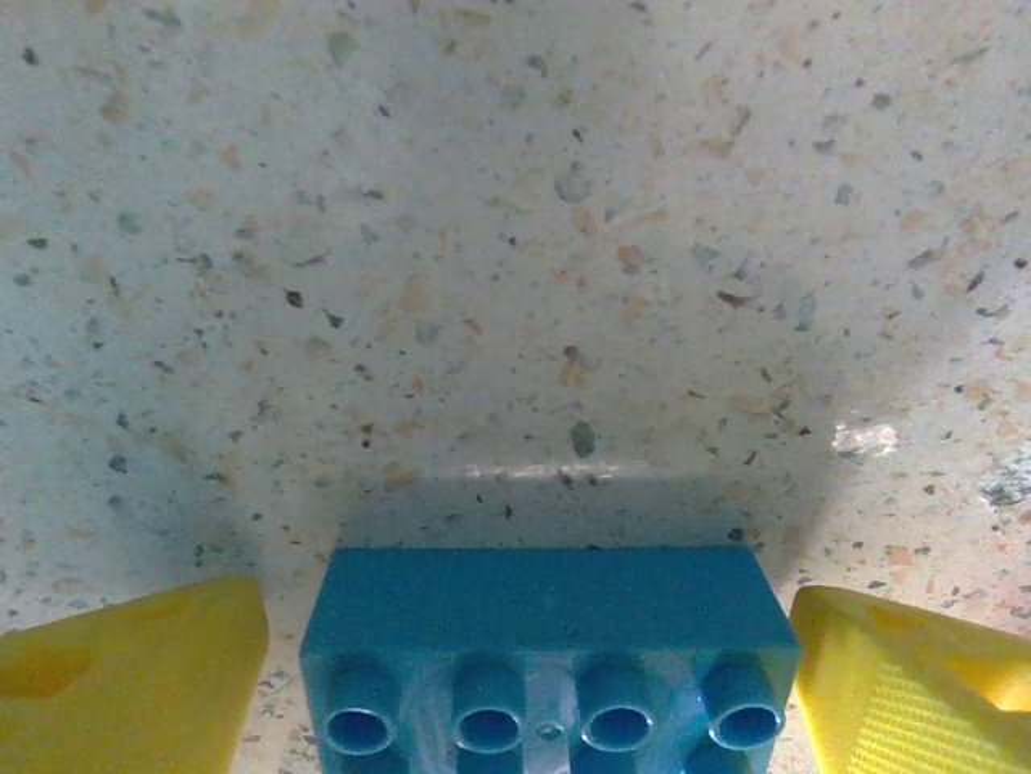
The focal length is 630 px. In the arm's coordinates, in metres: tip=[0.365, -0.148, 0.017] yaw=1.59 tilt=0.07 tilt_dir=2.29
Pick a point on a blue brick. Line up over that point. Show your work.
Blue brick: pixel (548, 605)
Going straight down, the gripper lands at: (523, 616)
Error right in the picture ≈ 0.003 m
Error up in the picture ≈ 0.008 m
Picture right, in the arm's axes = (cos(yaw), sin(yaw)) = (cos(1.59), sin(1.59)) = (-0.019, 1.000)
Picture up, in the arm's axes = (-sin(yaw), cos(yaw)) = (-1.000, -0.019)
Move = error right × picture right + error up × picture up = 0.003 × (-0.019, 1.000) + 0.008 × (-1.000, -0.019) = (-0.008, 0.003) m
Goal = tip + move = (0.365, -0.148) + (-0.008, 0.003) = (0.357, -0.145) m
Distance to move = √((-0.008)² + 0.003²) = 0.009 m
Lined up before moving (within 0.02 m)? 0.009 < 0.02, so yes
